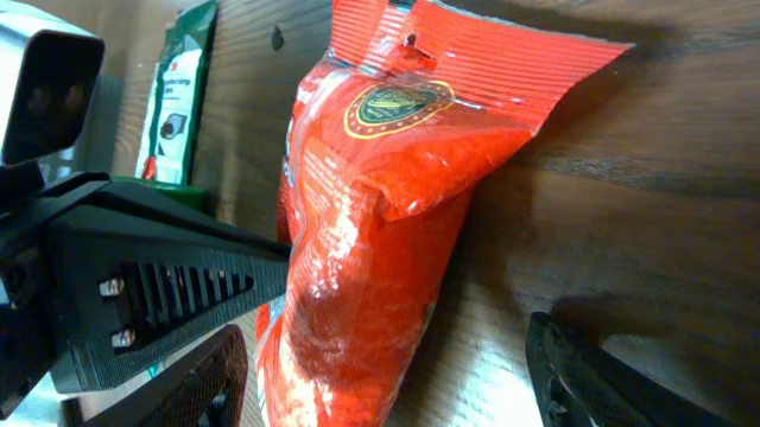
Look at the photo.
distance from fingertips to the red snack packet	7.0 centimeters.
